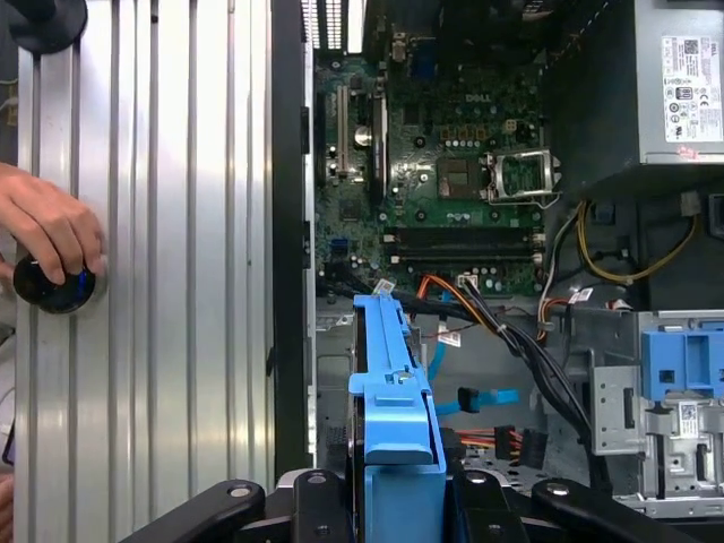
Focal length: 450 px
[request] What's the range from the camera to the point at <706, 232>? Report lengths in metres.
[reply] 0.323 m
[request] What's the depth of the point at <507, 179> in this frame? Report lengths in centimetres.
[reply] 45.3 cm
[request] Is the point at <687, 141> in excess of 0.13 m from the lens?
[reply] yes
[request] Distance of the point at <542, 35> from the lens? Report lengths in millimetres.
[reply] 368 mm
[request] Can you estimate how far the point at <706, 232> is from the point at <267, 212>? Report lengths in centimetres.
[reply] 37.7 cm
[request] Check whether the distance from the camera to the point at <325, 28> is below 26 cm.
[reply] no
